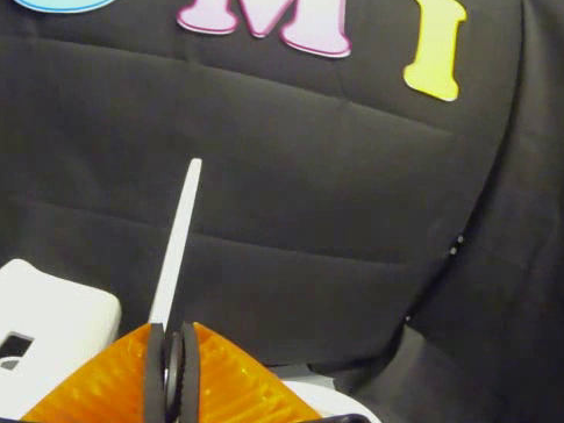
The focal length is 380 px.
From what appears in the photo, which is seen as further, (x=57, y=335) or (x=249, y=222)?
(x=249, y=222)

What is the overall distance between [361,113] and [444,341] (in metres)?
0.752

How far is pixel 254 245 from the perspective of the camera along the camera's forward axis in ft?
2.608

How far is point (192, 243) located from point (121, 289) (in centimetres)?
20.5

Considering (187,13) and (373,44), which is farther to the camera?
(373,44)

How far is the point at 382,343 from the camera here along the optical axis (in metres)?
1.097

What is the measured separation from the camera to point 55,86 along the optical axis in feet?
1.939

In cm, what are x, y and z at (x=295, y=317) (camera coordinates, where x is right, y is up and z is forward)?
(4.6, -29.8, 91.0)

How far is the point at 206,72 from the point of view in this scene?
0.656 m

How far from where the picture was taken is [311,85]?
0.712 metres

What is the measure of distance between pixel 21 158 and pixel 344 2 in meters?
0.766

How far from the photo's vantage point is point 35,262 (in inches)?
27.51

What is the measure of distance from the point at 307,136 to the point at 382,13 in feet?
1.181

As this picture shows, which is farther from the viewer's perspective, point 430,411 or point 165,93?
point 430,411

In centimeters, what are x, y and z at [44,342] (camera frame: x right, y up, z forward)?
(-22.8, -16.2, 31.2)

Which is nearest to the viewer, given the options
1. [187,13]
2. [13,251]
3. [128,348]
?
[128,348]

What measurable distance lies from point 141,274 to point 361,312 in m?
0.572

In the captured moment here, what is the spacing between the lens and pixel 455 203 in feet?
3.005

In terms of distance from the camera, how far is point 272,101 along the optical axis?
70.4cm

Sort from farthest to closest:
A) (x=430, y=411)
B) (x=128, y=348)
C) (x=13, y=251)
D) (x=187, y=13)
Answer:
(x=430, y=411), (x=13, y=251), (x=187, y=13), (x=128, y=348)

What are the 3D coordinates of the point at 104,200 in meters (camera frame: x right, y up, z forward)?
(-0.345, 0.021, 0.687)

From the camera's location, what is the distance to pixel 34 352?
0.291 metres

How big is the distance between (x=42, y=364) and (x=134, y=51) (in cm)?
61.5
